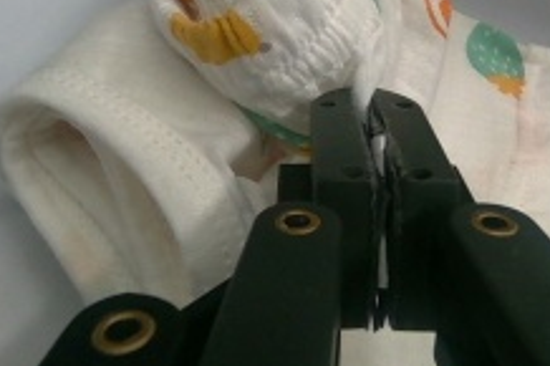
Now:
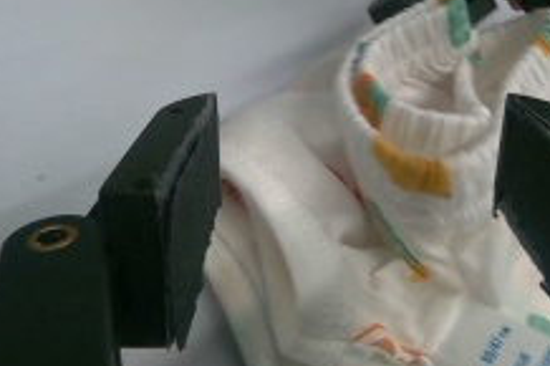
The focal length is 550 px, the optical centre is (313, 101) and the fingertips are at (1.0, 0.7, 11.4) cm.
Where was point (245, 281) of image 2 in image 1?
[106, 246]
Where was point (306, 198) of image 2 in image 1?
[181, 121]
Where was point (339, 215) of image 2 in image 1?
[227, 133]
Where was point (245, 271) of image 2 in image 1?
[106, 234]
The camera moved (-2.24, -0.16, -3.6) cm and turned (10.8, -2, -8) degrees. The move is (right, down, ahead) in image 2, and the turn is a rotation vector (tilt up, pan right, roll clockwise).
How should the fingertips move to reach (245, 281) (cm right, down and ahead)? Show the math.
Same point in image 1: (106, 246)
Lens distortion: small
Corrected for the turn = (106, 246) rotated by (-10.8, 2, 8) degrees = (88, 329)
Shift in x = 88 - 245 = -157 px
Pixels from centre = 88 - 313 = -225 px
Depth = (focal length × move right - pixels from centre × move ahead) / shift = (550 × (-2.24) - (-225) × (-3.6)) / (-157) = (-1232 - 810) / (-157) = -2042 / (-157) = 13.0 cm
Right of the camera = (x - centre x) × depth / focal length = (245 - 313) × 13.0 / 550 = -1.6 cm
Down from the camera = (y - centre y) × depth / focal length = (281 - 101) × 13.0 / 550 = 4.3 cm
Offset = (right, down, depth) - fingertips = (-1.6, 4.3, 13.0) - (1.0, 0.7, 11.4) = (-2.6, 3.6, 1.6) cm
Between the fingers? no
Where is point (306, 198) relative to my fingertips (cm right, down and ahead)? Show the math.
Same point in image 1: (181, 121)
Lens distortion: small
Corrected for the turn = (181, 121) rotated by (-10.8, 2, 8) degrees = (190, 208)
Shift in x = 190 - 306 = -116 px
Pixels from centre = 190 - 313 = -123 px
Depth = (focal length × move right - pixels from centre × move ahead) / shift = (550 × (-2.24) - (-123) × (-3.6)) / (-116) = (-1232 - 442.8) / (-116) = -1674.8 / (-116) = 14.4 cm
Right of the camera = (x - centre x) × depth / focal length = (306 - 313) × 14.4 / 550 = -0.2 cm
Down from the camera = (y - centre y) × depth / focal length = (198 - 101) × 14.4 / 550 = 2.5 cm
Offset = (right, down, depth) - fingertips = (-0.2, 2.5, 14.4) - (1.0, 0.7, 11.4) = (-1.2, 1.8, 3.0) cm
Between the fingers? no
